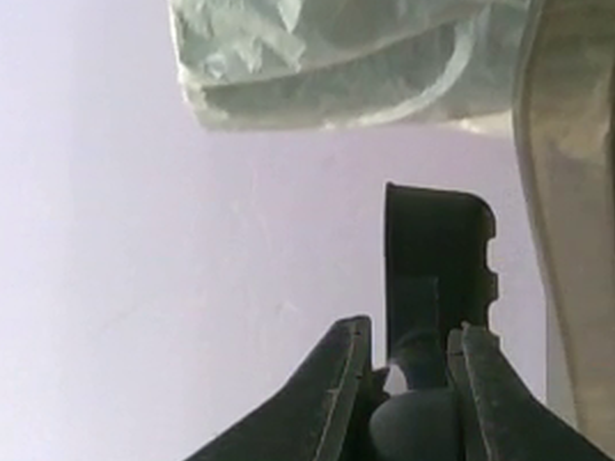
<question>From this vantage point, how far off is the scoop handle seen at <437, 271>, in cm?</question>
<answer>roughly 20.4 cm</answer>
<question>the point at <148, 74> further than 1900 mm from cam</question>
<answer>nope</answer>
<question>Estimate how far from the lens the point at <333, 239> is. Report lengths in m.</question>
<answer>roughly 0.940 m</answer>
